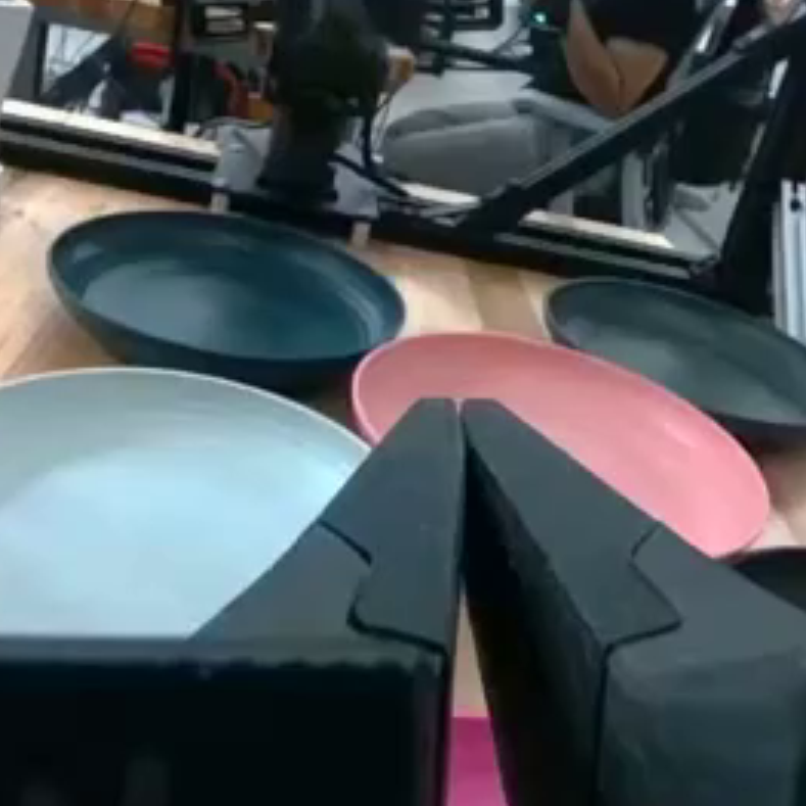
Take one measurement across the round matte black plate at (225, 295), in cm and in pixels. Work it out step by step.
Real size ~ 19.9 cm
Opposite edges: (51, 265), (401, 329)
Apparent size = sqrt((401 - 51)**2 + (329 - 265)**2) = 356 px
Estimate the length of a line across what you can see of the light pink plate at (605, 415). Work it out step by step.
Real size ~ 21.3 cm
Opposite edges: (366, 359), (767, 494)
Apparent size = sqrt((767 - 366)**2 + (494 - 359)**2) = 423 px
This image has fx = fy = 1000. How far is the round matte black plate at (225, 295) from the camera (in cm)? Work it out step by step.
Distance = focal length * real size / apparent size = 1000 * 19.9 / 356 = 55.9 cm
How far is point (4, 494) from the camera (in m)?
0.39
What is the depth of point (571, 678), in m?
0.07
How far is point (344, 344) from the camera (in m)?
0.58
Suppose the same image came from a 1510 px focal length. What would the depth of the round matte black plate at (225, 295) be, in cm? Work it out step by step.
Distance = focal length * real size / apparent size = 1510 * 19.9 / 356 = 84.4 cm
